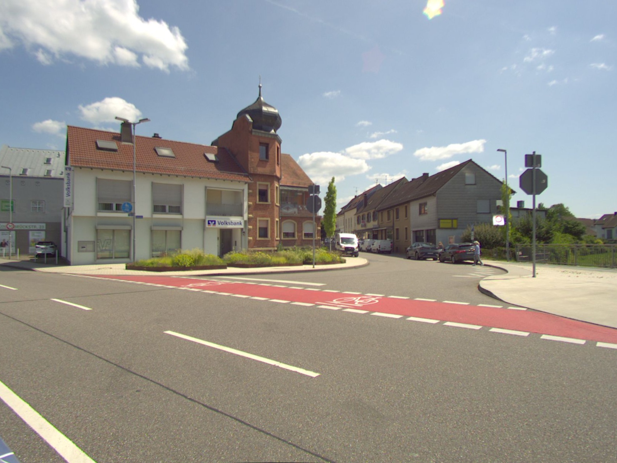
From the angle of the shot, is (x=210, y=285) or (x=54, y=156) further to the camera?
(x=54, y=156)

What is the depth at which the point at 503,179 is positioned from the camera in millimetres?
34044

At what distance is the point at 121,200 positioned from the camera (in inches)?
962

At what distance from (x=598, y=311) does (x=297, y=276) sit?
423 inches

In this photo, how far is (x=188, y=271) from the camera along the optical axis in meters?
18.3

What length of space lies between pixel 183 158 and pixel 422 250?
21.8 metres

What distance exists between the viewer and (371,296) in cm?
976

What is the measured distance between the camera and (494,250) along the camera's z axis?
114 ft

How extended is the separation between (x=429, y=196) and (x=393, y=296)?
1331 inches

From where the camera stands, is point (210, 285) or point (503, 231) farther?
point (503, 231)

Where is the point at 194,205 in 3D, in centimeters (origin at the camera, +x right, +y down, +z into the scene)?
(-826, -184, 2731)

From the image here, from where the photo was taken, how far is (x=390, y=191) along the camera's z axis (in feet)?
207

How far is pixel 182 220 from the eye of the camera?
26773 millimetres

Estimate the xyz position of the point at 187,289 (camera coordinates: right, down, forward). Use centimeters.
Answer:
(-371, 173, 1151)

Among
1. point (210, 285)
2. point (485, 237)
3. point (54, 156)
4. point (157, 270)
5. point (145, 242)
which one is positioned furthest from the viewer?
point (54, 156)

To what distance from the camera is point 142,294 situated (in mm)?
10485

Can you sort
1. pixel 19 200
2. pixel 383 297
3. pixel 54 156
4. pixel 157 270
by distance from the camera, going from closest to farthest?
1. pixel 383 297
2. pixel 157 270
3. pixel 19 200
4. pixel 54 156

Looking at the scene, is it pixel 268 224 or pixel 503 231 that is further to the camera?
pixel 503 231

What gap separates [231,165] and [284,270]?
49.0ft

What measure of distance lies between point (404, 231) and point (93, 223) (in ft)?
122

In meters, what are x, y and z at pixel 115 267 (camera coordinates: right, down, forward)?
(-11.76, 2.16, 22.64)

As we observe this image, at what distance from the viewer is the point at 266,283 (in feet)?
43.5

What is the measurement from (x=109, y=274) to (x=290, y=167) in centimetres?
2408
